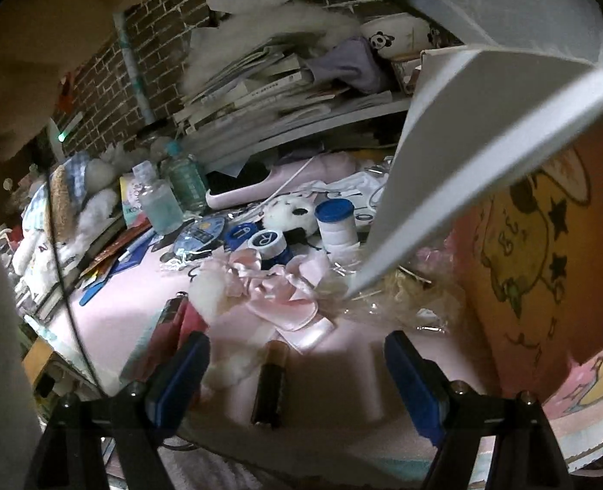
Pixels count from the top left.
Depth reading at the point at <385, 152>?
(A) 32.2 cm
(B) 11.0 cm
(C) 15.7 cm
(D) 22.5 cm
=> A
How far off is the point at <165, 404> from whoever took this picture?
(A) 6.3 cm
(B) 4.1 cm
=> A
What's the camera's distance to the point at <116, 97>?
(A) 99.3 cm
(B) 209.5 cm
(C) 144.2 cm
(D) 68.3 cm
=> D
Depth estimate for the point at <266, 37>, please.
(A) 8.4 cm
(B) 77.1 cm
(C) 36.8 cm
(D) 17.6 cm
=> C
